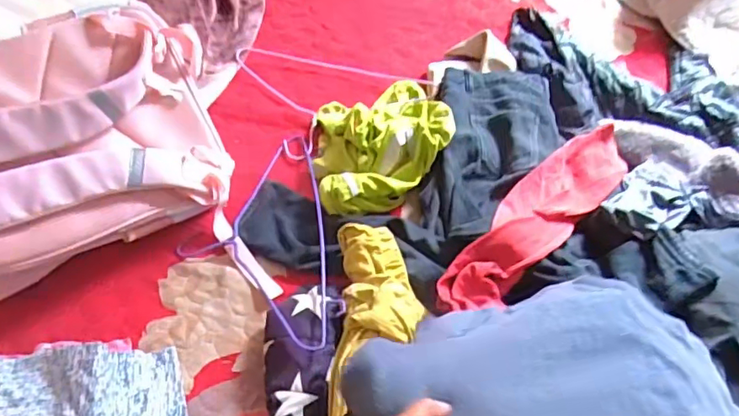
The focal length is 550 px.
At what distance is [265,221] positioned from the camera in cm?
88.2

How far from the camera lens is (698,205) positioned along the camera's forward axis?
0.865 metres

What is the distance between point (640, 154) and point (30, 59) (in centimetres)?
94.1

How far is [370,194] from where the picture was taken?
85.4 centimetres

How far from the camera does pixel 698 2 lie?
1103 mm

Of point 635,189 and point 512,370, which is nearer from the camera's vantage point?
point 512,370

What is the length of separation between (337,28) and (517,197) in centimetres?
55.9

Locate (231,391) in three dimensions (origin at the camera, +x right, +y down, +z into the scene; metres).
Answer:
(-0.183, 0.242, 0.733)

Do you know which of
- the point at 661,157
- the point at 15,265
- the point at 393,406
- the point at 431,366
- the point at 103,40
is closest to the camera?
the point at 393,406

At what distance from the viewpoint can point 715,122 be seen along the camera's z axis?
0.943 m

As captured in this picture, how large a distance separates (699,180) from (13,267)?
1004 mm

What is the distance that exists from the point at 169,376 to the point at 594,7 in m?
1.126

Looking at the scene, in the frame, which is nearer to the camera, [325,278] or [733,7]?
[325,278]

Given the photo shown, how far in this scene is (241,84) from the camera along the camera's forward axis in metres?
1.035

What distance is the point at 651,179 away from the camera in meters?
0.874

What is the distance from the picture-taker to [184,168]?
2.686 ft

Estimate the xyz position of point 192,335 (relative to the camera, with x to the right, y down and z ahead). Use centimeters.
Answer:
(-24.8, 17.8, 77.6)

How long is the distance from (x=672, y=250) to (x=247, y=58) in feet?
2.645

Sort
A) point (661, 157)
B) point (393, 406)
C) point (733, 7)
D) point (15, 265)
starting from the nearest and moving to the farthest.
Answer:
point (393, 406) → point (15, 265) → point (661, 157) → point (733, 7)

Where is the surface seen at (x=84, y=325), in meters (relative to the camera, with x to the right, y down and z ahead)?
(-0.403, 0.166, 0.784)

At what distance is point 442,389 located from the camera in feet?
1.491

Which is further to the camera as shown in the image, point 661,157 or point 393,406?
point 661,157

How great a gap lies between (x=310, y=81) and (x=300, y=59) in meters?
0.056
